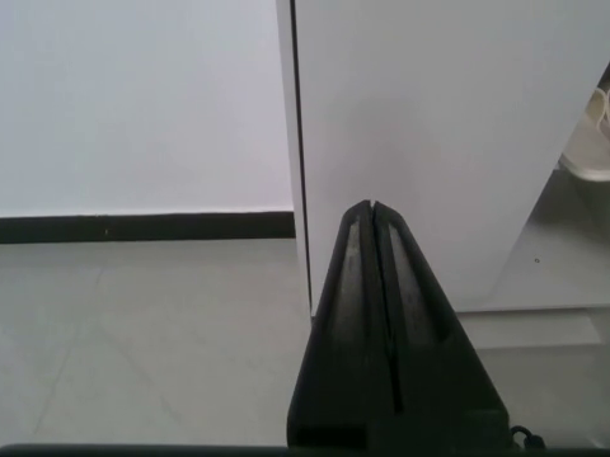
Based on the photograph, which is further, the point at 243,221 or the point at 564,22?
the point at 243,221

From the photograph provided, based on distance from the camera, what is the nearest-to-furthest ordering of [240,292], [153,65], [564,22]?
[564,22]
[153,65]
[240,292]

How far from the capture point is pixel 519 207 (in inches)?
15.25

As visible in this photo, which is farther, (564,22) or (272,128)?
(272,128)

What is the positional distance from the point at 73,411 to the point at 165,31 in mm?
547

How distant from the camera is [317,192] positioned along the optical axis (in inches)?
14.49

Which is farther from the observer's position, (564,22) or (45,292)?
(45,292)

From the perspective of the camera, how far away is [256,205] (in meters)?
0.724

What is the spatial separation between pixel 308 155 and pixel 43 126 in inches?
19.15

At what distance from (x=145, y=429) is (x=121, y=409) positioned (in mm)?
51

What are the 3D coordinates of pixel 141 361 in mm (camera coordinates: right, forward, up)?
(-253, 656, -207)

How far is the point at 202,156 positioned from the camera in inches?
25.84

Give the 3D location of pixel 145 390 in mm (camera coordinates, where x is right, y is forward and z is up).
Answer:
(-238, 630, -243)

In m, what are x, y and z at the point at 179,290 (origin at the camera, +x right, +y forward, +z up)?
(-0.213, 0.721, -0.106)

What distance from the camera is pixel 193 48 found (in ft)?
1.766

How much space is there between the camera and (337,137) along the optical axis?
32.6 centimetres

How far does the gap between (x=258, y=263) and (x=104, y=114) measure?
33.0 centimetres

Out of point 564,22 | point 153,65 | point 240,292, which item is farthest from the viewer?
point 240,292

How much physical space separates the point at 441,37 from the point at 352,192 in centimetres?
14.6

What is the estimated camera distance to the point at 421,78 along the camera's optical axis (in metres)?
0.289

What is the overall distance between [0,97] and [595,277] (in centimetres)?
87.0

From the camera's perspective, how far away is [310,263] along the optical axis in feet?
1.455

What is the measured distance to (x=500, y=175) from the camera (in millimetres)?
357
